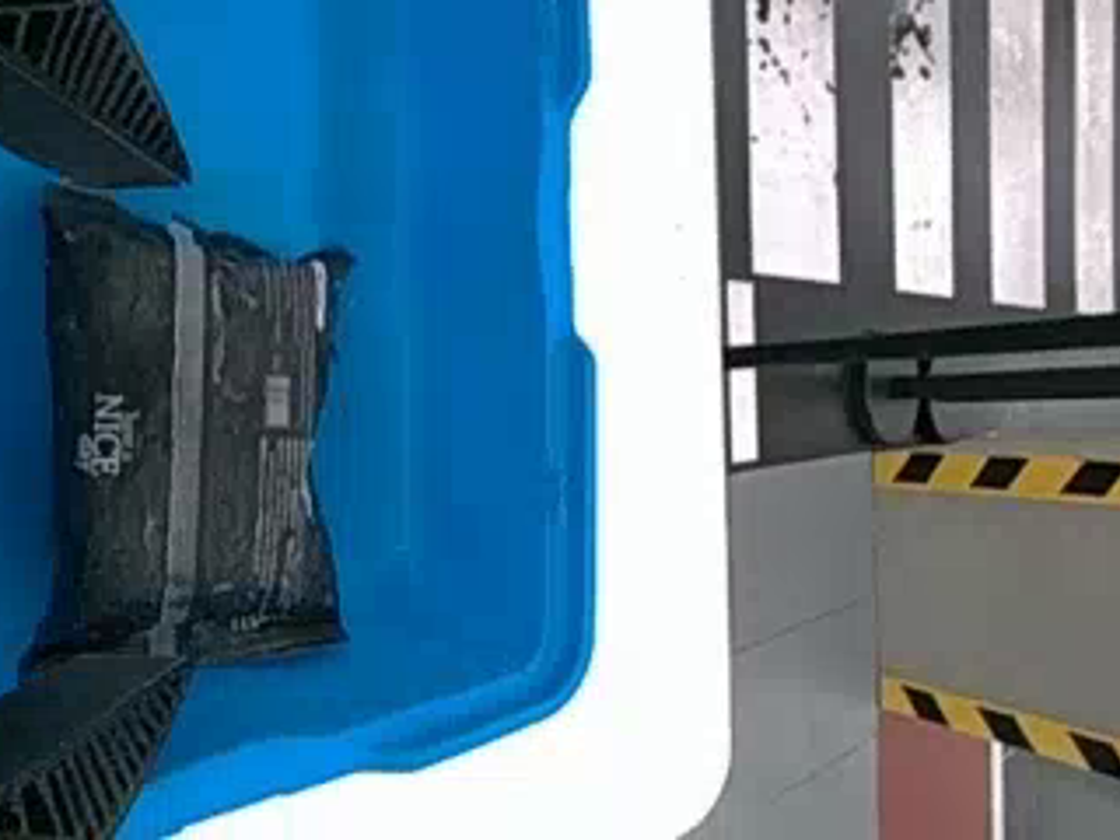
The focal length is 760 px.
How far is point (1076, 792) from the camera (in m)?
2.627
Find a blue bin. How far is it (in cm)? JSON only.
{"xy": [376, 113], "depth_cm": 28.1}
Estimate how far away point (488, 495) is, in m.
0.267
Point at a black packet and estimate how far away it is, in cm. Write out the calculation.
Pixel: (190, 320)
Edges: (54, 430), (312, 442)
Apparent size = √((312 - 54)² + (442 - 430)²) = 258 px
Physical size ≈ 6.9 cm
Depth = focal length × physical size / apparent size = 760 × 6.9 / 258 = 20.3 cm
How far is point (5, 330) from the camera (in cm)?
20.7
